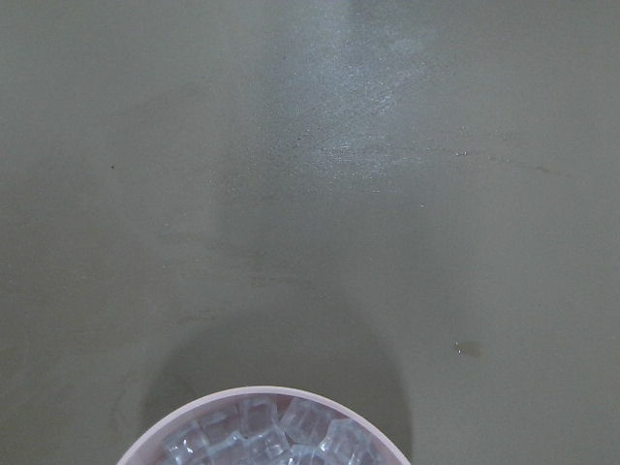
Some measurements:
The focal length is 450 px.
Question: Judging by depth only, is pixel (584, 33) nearer to the viewer than the ice at pixel (262, 436)?
Answer: No

Question: I want to know how far pixel (19, 233) is from the camera. Use m. Just the number.
Answer: 0.374

Question: The ice at pixel (262, 436) from pixel (50, 234), distance in m? Just the number.
Answer: 0.241

